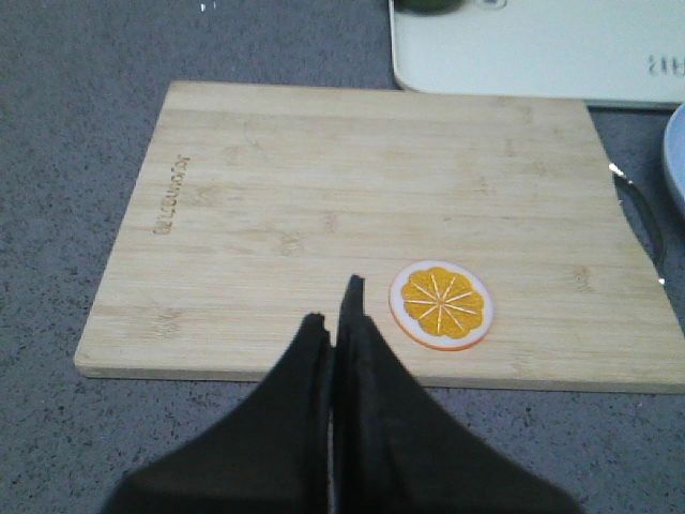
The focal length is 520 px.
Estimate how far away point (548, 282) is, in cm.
31.2
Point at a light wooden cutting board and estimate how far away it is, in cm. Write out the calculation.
Pixel: (276, 192)
Edge pixels: (121, 229), (637, 243)
Span in the image = sqrt((637 - 121)^2 + (243 - 229)^2) = 516 px
Physical span: about 32.2 cm
Distance = focal length * physical span / span in the image = 520 * 32.2 / 516 = 32.4 cm
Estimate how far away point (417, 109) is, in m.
0.41
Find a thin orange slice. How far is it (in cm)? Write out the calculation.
Pixel: (441, 304)
Edge pixels: (394, 281), (488, 329)
Span in the image = sqrt((488 - 394)^2 + (329 - 281)^2) = 106 px
Physical span: about 5.8 cm
Distance = focal length * physical span / span in the image = 520 * 5.8 / 106 = 28.5 cm
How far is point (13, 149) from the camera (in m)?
0.39
